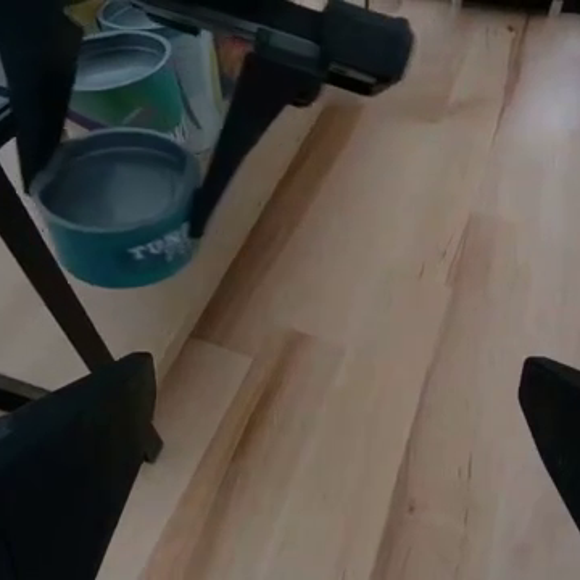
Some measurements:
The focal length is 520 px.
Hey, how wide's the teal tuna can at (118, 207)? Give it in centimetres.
Looks like 5.5 centimetres.
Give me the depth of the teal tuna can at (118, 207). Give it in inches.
Depth: 7.9 inches.
